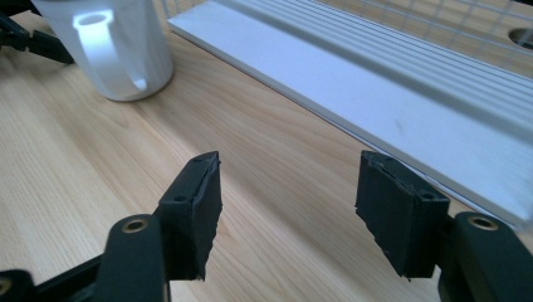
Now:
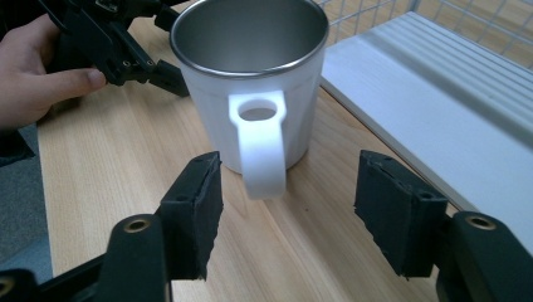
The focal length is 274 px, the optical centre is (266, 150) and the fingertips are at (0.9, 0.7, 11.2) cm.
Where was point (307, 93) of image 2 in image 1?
[138, 16]
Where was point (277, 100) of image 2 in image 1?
[107, 14]
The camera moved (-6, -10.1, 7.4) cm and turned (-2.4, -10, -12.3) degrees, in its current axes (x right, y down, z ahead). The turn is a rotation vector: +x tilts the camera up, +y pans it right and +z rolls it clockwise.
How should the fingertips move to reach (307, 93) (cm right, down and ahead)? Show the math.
Match in image 1: (138, 16)
Lens distortion: small
With the camera's turn undone = (138, 16) rotated by (2.4, 10, 12.3) degrees = (221, -9)
Parallax in y = -9 - 93 = -102 px
Pixels from centre = -9 - 150 = -159 px
Depth = (focal length × move down - pixels from centre × move ahead) / parallax = (274 × (-10.1) - (-159) × 7.4) / (-102) = (-2767.4 - (-1176.6)) / (-102) = -1590.8 / (-102) = 15.6 cm
Right of the camera = (x - centre x) × depth / focal length = (307 - 266) × 15.6 / 274 = 2.3 cm
Down from the camera = (y - centre y) × depth / focal length = (93 - 150) × 15.6 / 274 = -3.2 cm
From the fingertips = (right, down, depth) - fingertips = (2.3, -3.2, 15.6) - (0.9, 0.7, 11.2) = (1.4, -3.9, 4.4) cm
Between the fingers? no
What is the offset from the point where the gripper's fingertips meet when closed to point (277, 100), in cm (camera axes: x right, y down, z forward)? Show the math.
Match in image 1: (107, 14)
Lens distortion: small
With the camera's turn undone = (107, 14) rotated by (2.4, 10, 12.3) degrees = (194, -15)
Parallax in y = -15 - 100 = -115 px
Pixels from centre = -15 - 150 = -165 px
Depth = (focal length × move down - pixels from centre × move ahead) / parallax = (274 × (-10.1) - (-165) × 7.4) / (-115) = (-2767.4 - (-1221)) / (-115) = -1546.4 / (-115) = 13.4 cm
Right of the camera = (x - centre x) × depth / focal length = (277 - 266) × 13.4 / 274 = 0.5 cm
Down from the camera = (y - centre y) × depth / focal length = (100 - 150) × 13.4 / 274 = -2.4 cm
From the fingertips = (right, down, depth) - fingertips = (0.5, -2.4, 13.4) - (0.9, 0.7, 11.2) = (-0.4, -3.1, 2.2) cm
Between the fingers? no
